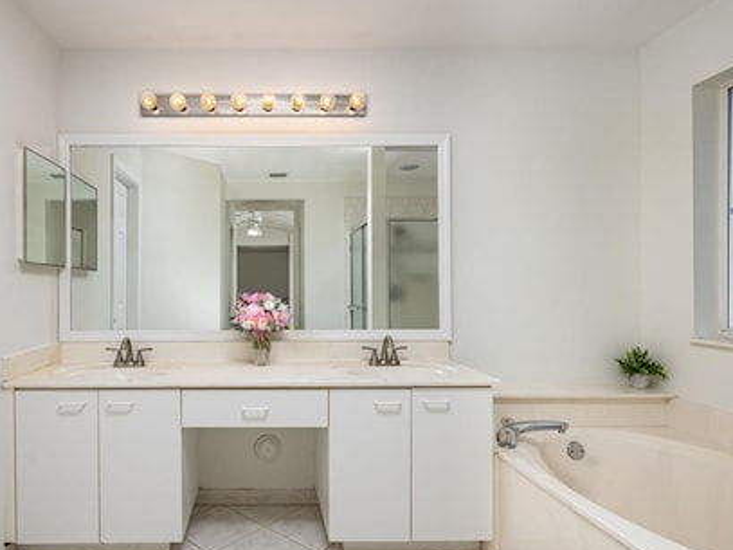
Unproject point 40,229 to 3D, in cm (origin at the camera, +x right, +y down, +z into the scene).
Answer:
(-143, -20, 185)

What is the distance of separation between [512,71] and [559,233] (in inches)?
33.7

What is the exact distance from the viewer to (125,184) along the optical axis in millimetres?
2201

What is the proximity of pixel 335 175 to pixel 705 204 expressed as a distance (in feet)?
5.45

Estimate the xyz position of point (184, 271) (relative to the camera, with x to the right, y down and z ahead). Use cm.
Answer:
(-93, -2, 227)

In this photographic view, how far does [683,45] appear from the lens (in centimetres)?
241

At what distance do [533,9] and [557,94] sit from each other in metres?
0.51

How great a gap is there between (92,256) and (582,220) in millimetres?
2474

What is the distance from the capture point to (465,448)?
6.61 ft

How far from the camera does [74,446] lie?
1.71 m

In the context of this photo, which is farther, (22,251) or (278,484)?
(278,484)

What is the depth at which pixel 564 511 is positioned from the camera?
1.72 m

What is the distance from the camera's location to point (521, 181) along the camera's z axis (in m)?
2.55

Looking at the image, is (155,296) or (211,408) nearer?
(211,408)

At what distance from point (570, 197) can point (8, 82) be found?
263 centimetres

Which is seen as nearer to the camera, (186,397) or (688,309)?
(186,397)

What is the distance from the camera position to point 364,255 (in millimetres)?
2411

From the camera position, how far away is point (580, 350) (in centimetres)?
261

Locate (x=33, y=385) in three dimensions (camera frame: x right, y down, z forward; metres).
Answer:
(-1.31, 0.43, 1.66)

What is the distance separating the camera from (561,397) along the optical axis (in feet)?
7.80

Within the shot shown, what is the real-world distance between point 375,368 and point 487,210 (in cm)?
98
